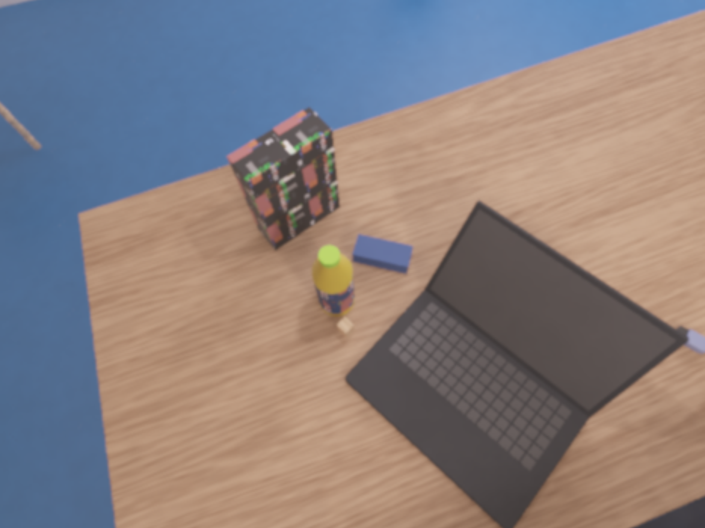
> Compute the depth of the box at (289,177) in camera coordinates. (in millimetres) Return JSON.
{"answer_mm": 712}
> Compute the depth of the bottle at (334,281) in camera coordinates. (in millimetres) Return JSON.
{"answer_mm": 676}
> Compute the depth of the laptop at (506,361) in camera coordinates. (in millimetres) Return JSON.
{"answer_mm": 742}
